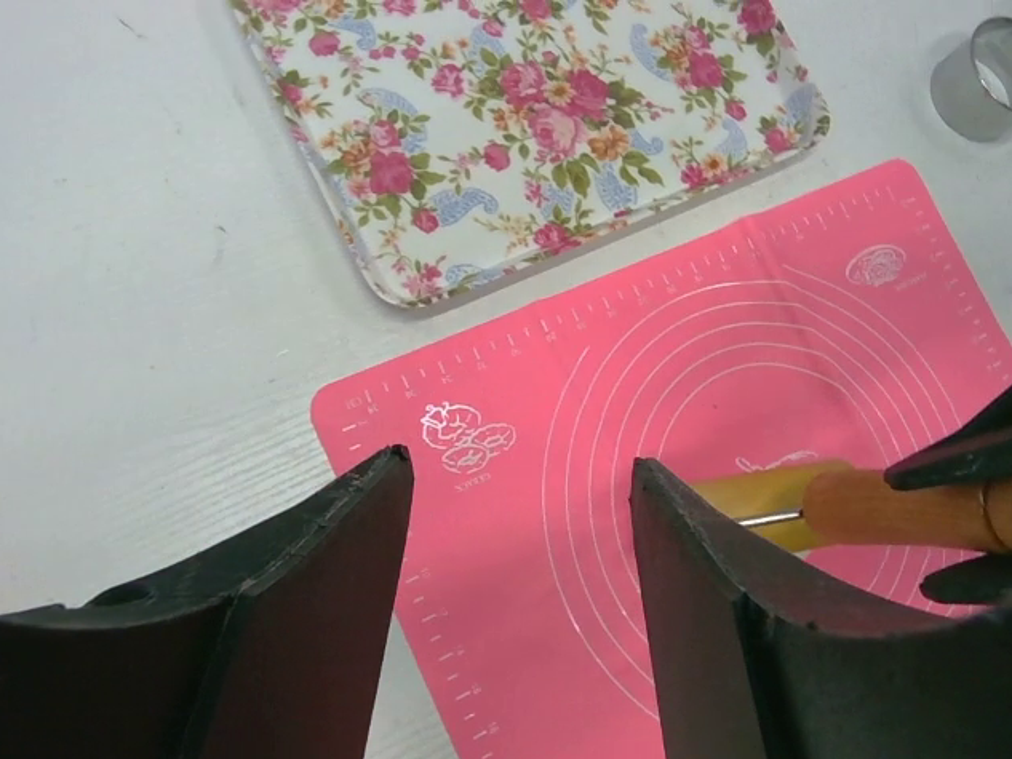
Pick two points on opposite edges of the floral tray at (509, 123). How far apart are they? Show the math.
True size ≈ 27.6 cm
Opposite edges: (306, 153), (792, 153)
Size in the image = 792 - 306 = 486 px
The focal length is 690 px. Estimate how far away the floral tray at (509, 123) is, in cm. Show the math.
Distance from the camera = focal length × true size / size in the image = 690 × 27.6 / 486 = 39.2 cm
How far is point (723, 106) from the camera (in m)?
0.415
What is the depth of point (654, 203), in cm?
39.2
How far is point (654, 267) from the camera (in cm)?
38.7
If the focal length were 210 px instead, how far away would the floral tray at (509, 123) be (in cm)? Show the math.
Distance from the camera = focal length × true size / size in the image = 210 × 27.6 / 486 = 11.9 cm
